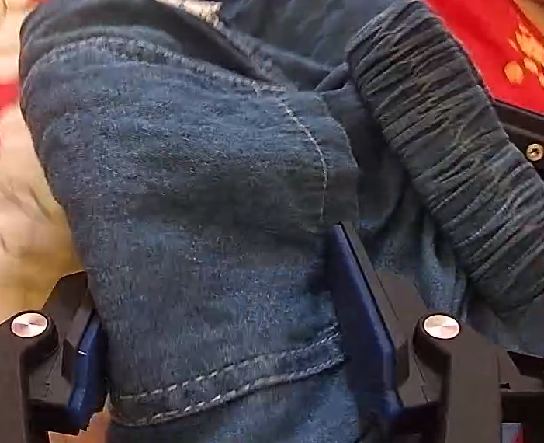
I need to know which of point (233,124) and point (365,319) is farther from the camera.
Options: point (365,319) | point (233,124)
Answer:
point (233,124)
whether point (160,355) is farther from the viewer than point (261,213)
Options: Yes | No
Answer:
No
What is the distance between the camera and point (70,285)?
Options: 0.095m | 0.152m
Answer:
0.095m
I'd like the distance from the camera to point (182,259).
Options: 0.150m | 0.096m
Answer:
0.096m
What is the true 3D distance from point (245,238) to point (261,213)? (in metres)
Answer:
0.007m
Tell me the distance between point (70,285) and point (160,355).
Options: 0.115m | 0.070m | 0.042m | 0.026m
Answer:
0.026m
